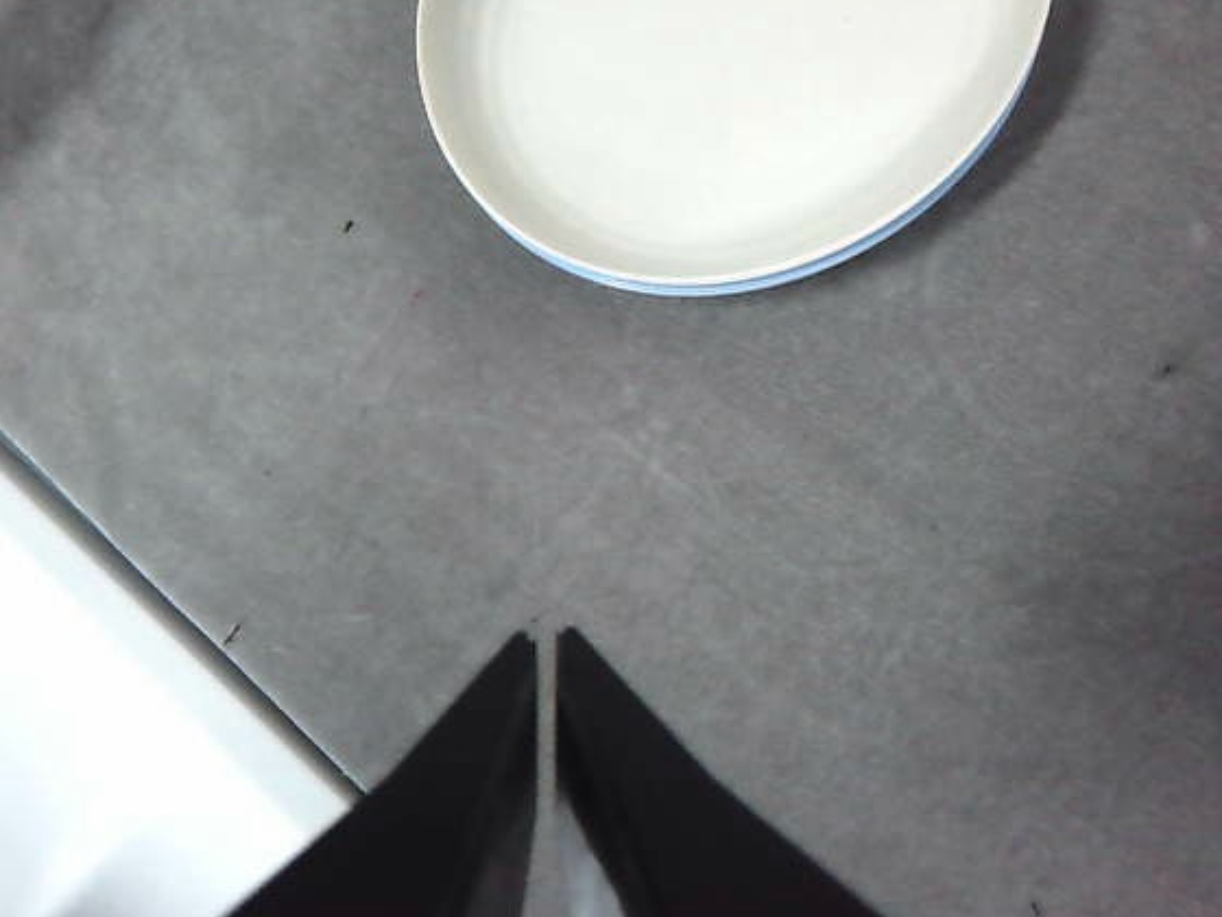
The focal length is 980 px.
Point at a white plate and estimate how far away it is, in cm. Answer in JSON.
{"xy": [695, 101], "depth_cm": 33.9}
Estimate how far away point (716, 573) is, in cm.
31.0
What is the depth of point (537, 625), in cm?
32.4
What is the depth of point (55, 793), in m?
0.362
